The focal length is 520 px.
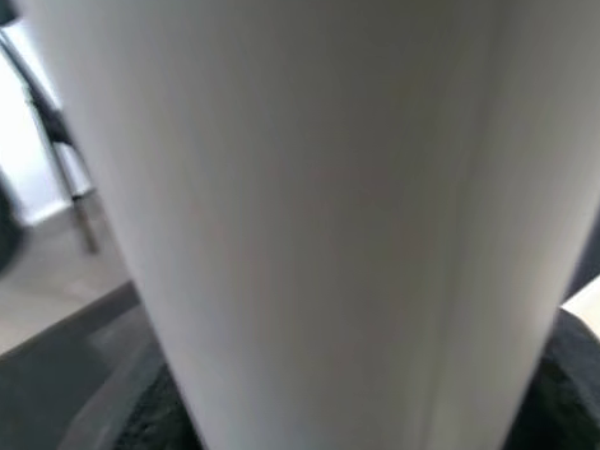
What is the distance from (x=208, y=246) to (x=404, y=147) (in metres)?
0.020

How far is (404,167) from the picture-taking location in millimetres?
42

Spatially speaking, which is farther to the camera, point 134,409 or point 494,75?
point 134,409

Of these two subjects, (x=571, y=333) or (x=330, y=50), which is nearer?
(x=330, y=50)

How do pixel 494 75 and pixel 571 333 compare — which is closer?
pixel 494 75

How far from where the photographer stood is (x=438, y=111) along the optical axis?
0.132 ft

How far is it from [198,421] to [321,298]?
24 millimetres

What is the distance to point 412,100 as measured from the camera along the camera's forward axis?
0.040 metres

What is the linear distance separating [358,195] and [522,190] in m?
0.015

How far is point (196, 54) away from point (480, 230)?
28 millimetres

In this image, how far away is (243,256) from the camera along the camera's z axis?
0.157 ft

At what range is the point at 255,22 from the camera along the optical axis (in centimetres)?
3.8

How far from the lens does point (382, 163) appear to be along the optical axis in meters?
0.042

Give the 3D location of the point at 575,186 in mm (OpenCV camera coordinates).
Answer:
(25, -3, 47)

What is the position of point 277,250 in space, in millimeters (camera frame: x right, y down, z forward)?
(-2, 2, 47)

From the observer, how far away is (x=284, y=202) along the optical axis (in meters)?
0.044

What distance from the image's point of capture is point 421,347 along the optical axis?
2.03 inches

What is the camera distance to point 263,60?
0.039 metres

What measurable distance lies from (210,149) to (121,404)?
0.035 meters

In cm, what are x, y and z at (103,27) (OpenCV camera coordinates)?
(-1.6, -1.6, 4.2)
